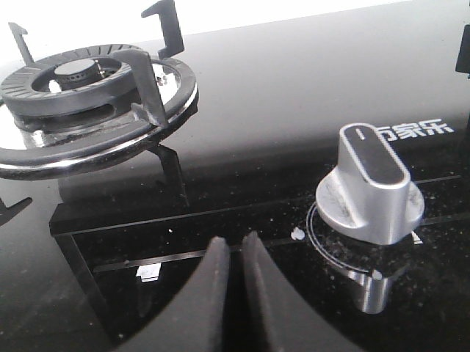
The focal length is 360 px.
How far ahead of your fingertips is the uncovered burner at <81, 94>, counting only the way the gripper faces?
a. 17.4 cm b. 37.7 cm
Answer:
a
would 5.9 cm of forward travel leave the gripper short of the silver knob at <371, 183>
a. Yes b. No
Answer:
b
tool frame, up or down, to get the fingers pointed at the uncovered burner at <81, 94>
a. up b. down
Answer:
a
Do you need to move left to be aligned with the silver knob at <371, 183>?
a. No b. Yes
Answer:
a
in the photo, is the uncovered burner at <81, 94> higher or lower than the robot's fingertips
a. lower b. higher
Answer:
b
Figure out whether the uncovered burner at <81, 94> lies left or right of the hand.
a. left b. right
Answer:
a
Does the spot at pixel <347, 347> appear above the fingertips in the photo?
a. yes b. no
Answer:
b
